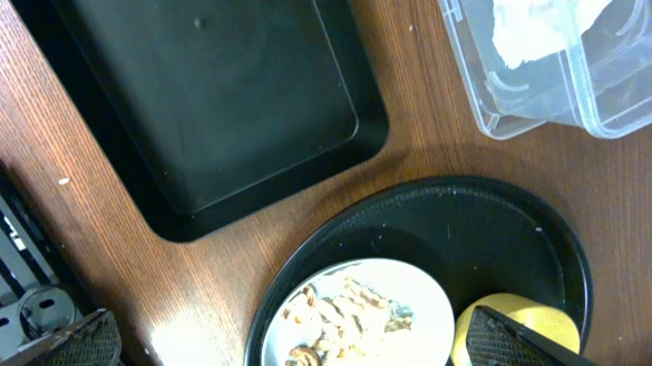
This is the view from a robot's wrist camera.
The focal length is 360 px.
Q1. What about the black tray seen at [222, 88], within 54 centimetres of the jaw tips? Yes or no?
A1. Yes.

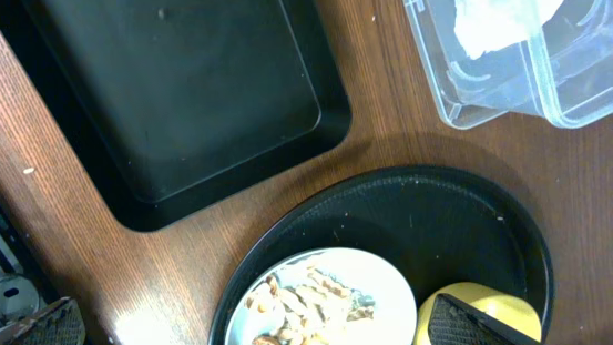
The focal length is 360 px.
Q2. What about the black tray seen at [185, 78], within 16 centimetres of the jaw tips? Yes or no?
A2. No.

